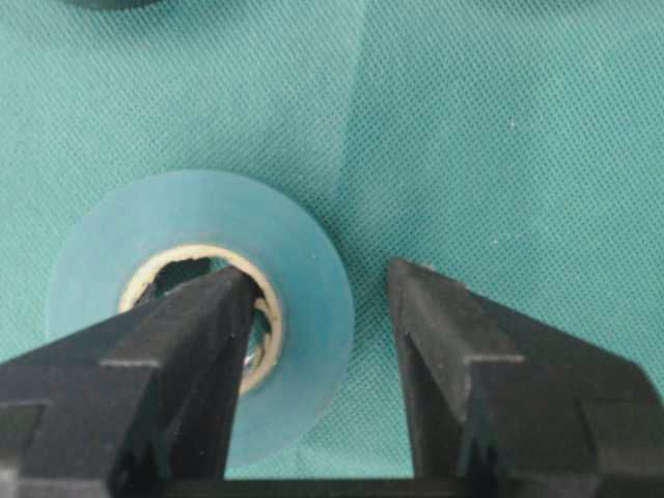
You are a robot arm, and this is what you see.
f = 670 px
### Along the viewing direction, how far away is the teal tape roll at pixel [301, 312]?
Around 153 millimetres.

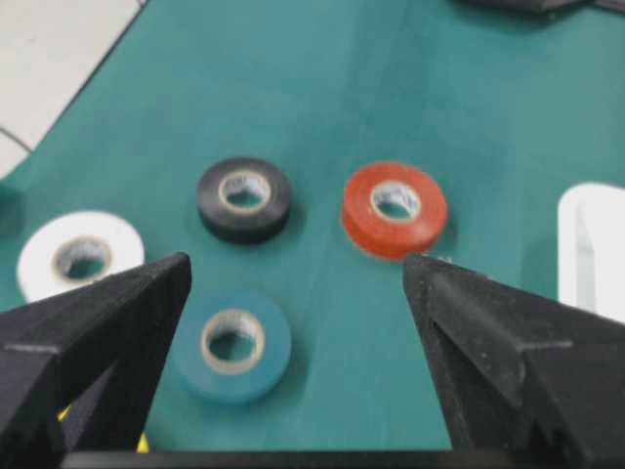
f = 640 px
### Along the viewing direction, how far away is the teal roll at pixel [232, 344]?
Around 387 millimetres.

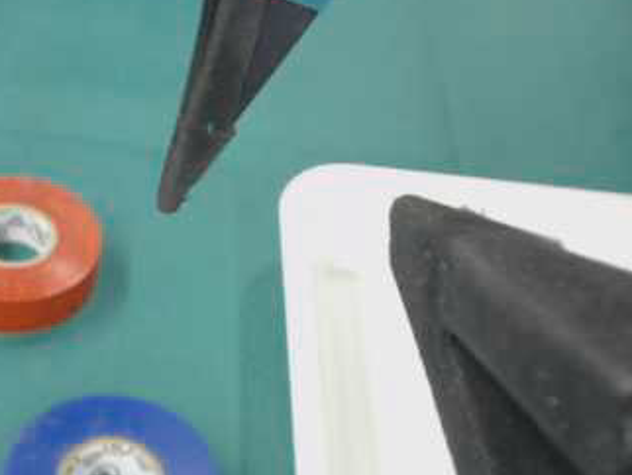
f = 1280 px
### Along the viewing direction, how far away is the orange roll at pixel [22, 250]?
Around 516 millimetres.

